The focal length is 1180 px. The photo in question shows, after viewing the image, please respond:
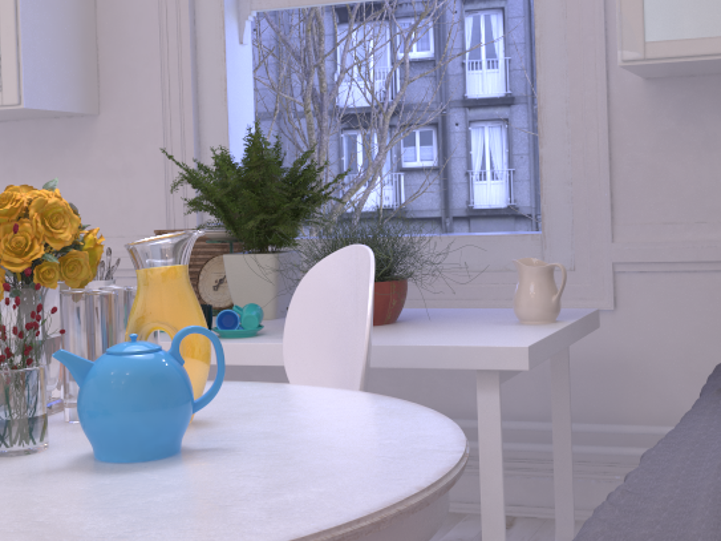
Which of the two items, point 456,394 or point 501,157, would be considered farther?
point 501,157

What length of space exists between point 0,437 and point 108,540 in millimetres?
442

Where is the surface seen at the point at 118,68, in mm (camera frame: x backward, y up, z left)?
(-3895, 667, 796)

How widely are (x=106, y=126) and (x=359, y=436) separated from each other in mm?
2649

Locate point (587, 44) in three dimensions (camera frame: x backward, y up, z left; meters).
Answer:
(-3.29, 0.64, -0.64)

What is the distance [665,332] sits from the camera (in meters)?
3.27

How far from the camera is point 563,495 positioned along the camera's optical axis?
308cm

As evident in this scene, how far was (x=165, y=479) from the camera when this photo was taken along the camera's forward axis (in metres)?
1.33

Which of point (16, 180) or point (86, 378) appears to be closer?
point (86, 378)

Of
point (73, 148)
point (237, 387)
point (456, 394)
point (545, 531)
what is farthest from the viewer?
point (73, 148)

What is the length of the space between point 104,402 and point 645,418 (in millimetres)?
2221

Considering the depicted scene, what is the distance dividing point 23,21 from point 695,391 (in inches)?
88.8

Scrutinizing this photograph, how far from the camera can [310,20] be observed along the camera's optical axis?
513 cm

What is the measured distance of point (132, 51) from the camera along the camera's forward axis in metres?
3.87

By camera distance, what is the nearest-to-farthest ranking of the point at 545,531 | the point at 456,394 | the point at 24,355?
the point at 24,355, the point at 545,531, the point at 456,394

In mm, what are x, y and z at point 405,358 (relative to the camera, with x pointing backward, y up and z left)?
(-2487, -183, -96)

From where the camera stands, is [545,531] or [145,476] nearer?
[145,476]

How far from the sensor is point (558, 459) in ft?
10.1

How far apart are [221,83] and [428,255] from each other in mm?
892

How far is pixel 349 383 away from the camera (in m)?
2.26

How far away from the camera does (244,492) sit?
4.12 ft

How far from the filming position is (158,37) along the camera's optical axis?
12.5 ft

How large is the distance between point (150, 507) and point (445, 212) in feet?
19.3
